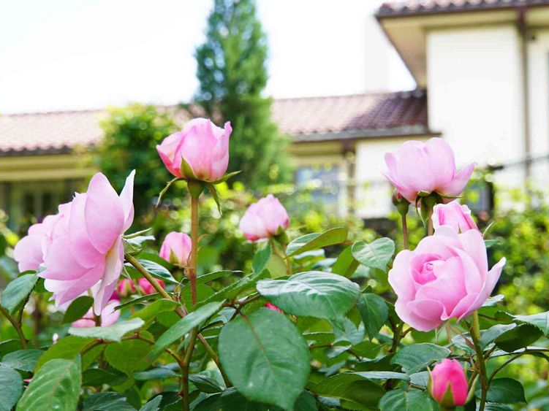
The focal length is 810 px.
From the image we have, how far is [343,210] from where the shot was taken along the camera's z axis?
312 inches

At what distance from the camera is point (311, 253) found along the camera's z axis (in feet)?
3.37

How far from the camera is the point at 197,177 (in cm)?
77

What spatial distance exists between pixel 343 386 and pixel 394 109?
10.4 m

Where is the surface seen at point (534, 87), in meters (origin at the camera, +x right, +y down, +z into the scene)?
(3.14, -1.43, 9.72)

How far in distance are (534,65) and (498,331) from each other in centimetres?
971

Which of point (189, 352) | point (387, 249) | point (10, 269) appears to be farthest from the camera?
point (10, 269)

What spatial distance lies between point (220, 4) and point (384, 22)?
2.96 meters

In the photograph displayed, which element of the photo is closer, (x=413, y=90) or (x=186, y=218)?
(x=186, y=218)

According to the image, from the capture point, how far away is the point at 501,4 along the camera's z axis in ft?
30.1

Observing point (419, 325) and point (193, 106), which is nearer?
point (419, 325)

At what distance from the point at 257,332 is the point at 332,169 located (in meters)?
9.72

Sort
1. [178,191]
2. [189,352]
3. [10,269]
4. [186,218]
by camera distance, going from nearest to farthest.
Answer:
[189,352] < [10,269] < [186,218] < [178,191]

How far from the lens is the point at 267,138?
33.0 ft

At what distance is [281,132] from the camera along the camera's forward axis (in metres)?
10.6

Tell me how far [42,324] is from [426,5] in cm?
741

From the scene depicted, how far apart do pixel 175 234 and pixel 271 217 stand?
0.14m

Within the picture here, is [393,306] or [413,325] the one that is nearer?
[413,325]

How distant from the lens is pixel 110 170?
25.4ft

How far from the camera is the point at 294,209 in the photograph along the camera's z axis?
696 centimetres

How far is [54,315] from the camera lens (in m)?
3.01

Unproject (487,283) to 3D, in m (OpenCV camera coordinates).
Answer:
(0.16, 0.06, 0.62)

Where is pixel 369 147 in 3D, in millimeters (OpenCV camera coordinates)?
(1154, -710, 9808)
